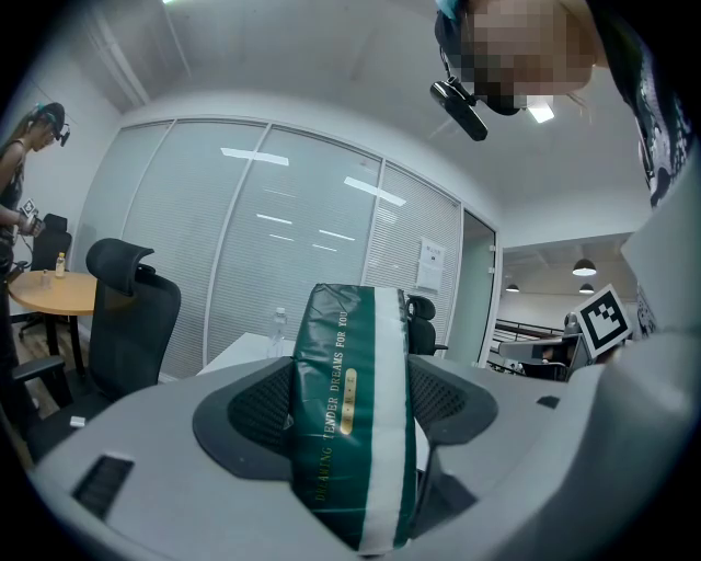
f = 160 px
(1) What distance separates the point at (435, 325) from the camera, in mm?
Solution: It's roughly 1486 mm from the lens.
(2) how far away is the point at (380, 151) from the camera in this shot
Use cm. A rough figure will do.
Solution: Approximately 135 cm.
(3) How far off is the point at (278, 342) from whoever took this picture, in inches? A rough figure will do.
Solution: Its depth is about 23 in.
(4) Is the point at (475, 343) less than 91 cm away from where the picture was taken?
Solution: no
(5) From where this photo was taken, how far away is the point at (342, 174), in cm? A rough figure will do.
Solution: The depth is 124 cm.
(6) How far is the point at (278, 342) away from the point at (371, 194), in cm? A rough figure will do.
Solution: The distance is about 130 cm.
